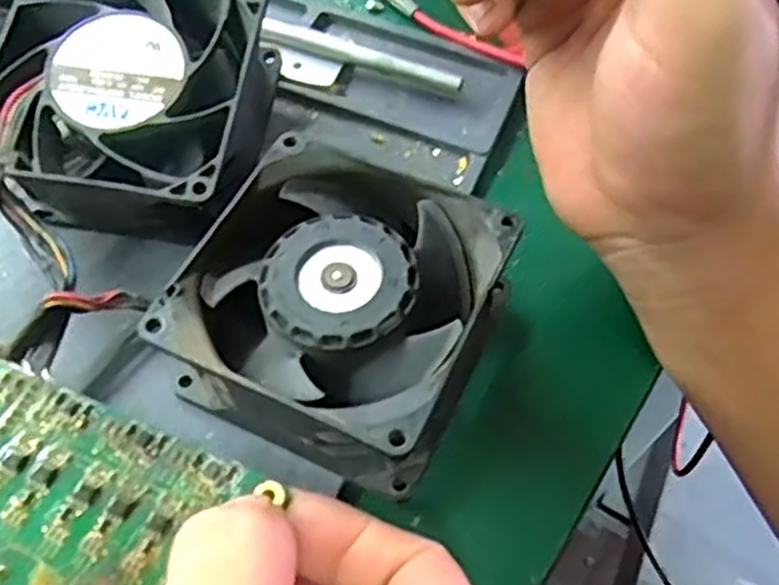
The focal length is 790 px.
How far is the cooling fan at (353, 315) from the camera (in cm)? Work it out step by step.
Opposite edges: (151, 303), (438, 441)
Physical size ~ 9.2 cm
Size in pixels = sqrt((438 - 151)**2 + (441 - 303)**2) = 318 px
Distance = focal length * physical size / size in pixels = 790 * 9.2 / 318 = 22.9 cm
